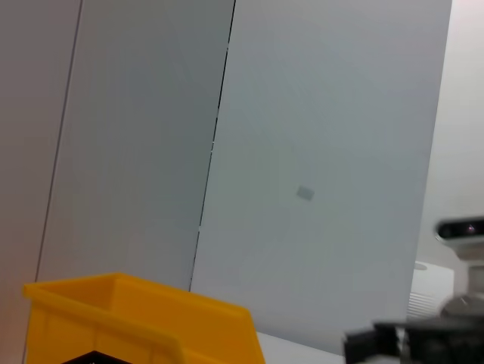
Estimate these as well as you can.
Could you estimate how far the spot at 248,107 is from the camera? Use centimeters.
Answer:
That's 89.0cm.
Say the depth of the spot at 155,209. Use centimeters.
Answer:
Around 74.8cm.
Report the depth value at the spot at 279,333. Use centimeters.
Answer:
Maybe 84.7cm.
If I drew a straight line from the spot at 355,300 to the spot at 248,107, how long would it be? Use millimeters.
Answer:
404mm or so.
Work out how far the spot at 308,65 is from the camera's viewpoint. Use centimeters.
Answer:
85.7cm from the camera.
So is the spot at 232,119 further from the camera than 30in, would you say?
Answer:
yes
